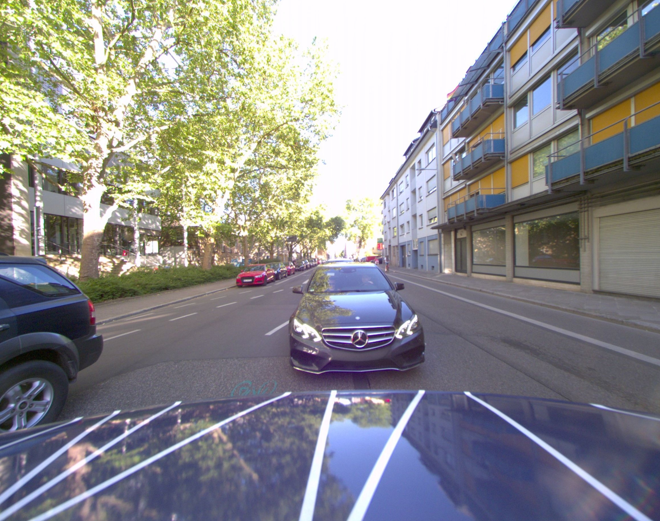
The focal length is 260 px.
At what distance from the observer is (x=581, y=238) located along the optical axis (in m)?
8.84

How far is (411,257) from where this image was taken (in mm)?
30287

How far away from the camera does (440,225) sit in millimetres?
21392

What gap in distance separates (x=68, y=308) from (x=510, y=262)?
15.5 meters

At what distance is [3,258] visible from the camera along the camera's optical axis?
13.3m

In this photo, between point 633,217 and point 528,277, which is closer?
point 633,217

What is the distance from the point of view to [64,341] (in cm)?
271

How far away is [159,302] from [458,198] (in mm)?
18978

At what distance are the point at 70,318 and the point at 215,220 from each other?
15.4 metres

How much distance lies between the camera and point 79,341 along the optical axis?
287cm

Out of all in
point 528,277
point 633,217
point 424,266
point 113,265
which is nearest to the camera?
point 633,217

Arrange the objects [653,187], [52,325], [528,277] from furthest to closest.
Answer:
[528,277], [653,187], [52,325]

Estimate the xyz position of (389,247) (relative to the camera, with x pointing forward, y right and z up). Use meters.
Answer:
(43.86, 10.10, 2.10)

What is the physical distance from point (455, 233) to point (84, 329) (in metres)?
20.0

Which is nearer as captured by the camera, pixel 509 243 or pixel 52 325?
pixel 52 325

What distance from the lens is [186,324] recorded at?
737 cm

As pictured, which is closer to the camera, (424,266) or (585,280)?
(585,280)

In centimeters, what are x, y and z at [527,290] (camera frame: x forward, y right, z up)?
(1108, 858, -128)

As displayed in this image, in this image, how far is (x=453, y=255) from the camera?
19.1 m

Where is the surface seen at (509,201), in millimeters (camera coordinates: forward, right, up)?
(12784, 8953, 2915)

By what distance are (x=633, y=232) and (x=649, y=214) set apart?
63 centimetres

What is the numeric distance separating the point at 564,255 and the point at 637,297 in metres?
11.0

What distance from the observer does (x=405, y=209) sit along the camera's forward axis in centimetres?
3261
